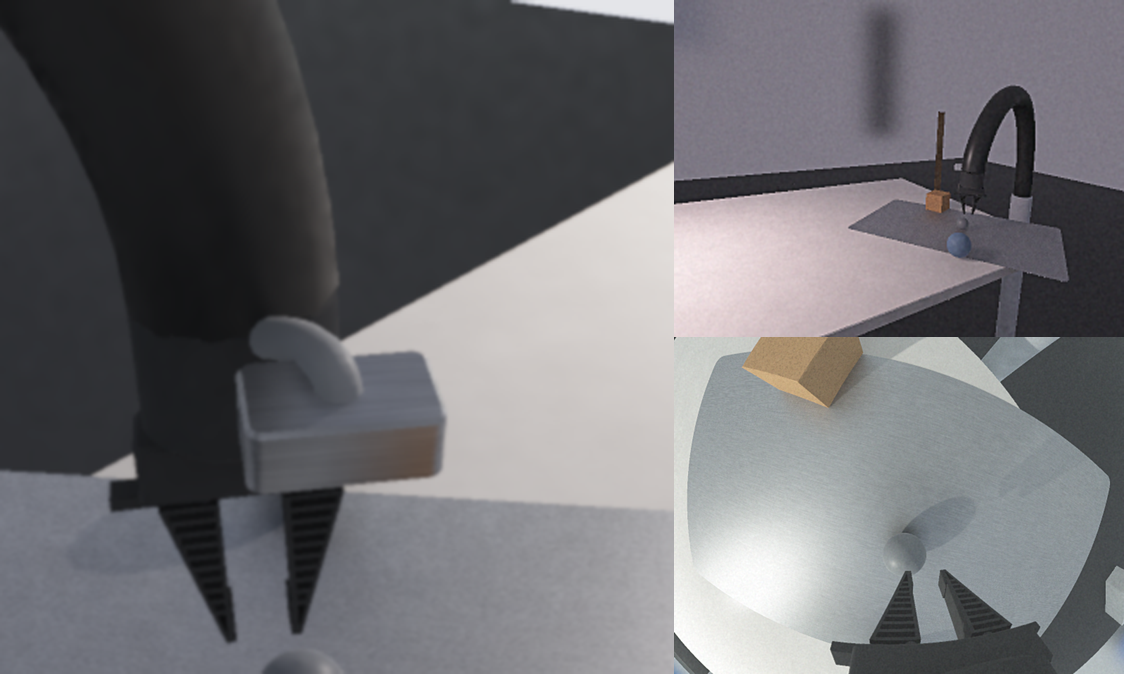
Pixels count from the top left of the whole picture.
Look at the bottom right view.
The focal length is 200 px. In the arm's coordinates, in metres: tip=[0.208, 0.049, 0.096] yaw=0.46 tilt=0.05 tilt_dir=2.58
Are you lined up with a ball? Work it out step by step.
Ball: at (904, 554)
Going straight down, the gripper lands at: (921, 564)
Offset right in the picture ≈ -0.015 m
Offset up in the picture ≈ 0.011 m
Picture right, in the arm's axes = (cos(yaw), sin(yaw)) = (cos(0.46), sin(0.46)) = (0.896, 0.444)
Picture up, in the arm's axes = (-sin(yaw), cos(yaw)) = (-0.444, 0.896)
Move = offset right × picture right + offset up × picture up = -0.015 × (0.896, 0.444) + 0.011 × (-0.444, 0.896) = (-0.018, 0.003) m
New position = tip + move = (0.208, 0.049) + (-0.018, 0.003) = (0.190, 0.052) m
Distance to move = √((-0.018)² + 0.003²) = 0.018 m
Lined up (within 0.02 m)? 0.018 < 0.02, so yes
